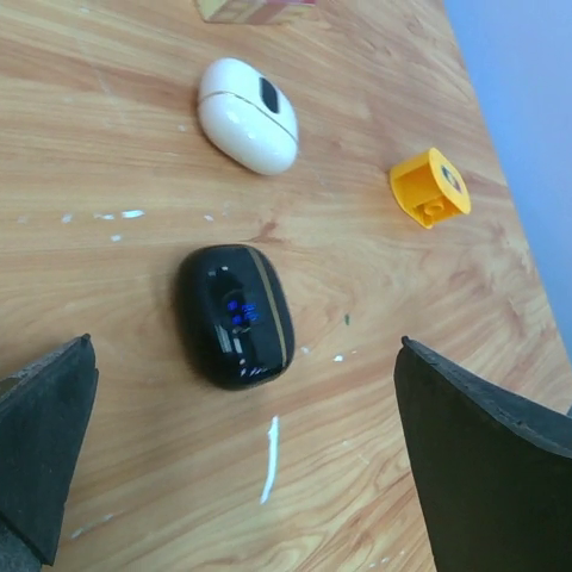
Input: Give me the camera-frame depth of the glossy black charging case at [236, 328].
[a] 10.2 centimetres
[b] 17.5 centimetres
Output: b
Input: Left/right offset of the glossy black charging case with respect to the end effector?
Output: left: 0.4 centimetres
